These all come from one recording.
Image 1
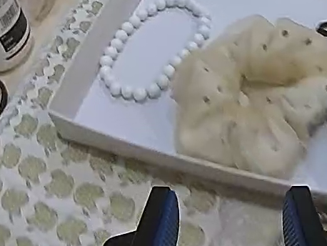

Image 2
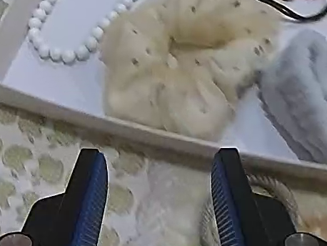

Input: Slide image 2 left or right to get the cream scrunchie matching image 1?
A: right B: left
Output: A: right
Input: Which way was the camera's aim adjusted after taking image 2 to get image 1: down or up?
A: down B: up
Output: B: up
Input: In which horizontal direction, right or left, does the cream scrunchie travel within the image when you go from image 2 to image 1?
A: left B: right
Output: B: right
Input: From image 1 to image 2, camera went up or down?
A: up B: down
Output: B: down
